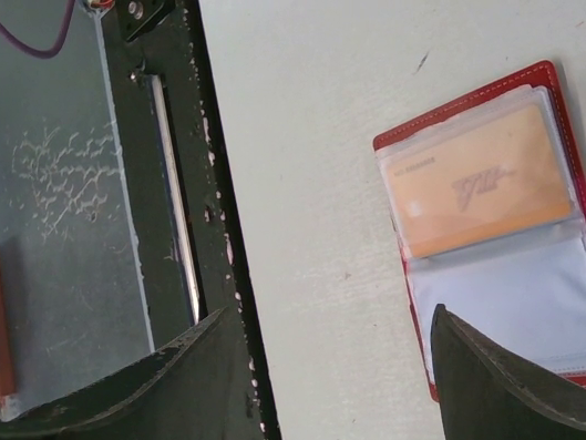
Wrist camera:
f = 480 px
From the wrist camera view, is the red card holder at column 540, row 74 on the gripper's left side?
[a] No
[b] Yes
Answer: [a] No
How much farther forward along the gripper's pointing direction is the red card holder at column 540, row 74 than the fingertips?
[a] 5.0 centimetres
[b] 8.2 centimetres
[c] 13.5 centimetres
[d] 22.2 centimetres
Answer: [c] 13.5 centimetres
